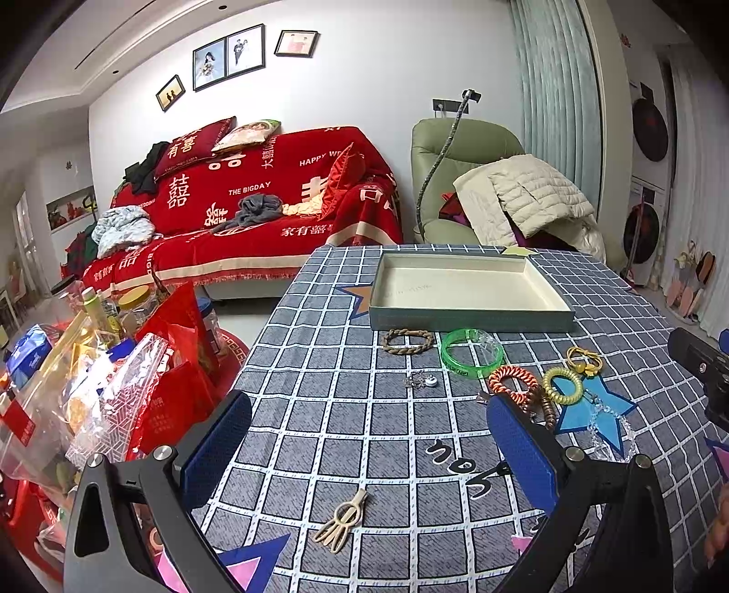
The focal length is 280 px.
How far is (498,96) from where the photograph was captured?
55.96 inches

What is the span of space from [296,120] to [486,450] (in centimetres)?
214.8

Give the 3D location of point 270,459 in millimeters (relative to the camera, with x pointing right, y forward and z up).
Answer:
(-84, 209, -127)

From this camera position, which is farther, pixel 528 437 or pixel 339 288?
pixel 339 288

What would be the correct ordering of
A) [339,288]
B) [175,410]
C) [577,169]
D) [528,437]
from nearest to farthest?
[528,437], [175,410], [339,288], [577,169]

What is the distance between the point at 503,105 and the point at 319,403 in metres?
2.234

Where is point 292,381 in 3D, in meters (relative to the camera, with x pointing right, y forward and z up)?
(-0.082, 0.292, -0.075)

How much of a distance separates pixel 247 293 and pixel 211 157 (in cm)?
109.7

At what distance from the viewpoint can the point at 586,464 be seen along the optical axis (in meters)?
0.053

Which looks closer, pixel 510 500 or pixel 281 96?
pixel 510 500

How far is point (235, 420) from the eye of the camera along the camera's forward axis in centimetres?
8.7

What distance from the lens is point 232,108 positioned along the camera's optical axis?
1.560m

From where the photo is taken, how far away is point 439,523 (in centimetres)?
15.5

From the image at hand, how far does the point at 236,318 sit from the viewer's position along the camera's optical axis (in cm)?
143.9

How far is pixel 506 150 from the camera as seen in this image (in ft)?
4.203

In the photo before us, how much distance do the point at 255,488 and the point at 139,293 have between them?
673mm

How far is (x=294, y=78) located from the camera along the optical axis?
4.792 ft

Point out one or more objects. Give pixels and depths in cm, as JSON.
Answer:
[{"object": "tray", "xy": [469, 319], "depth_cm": 33.9}]
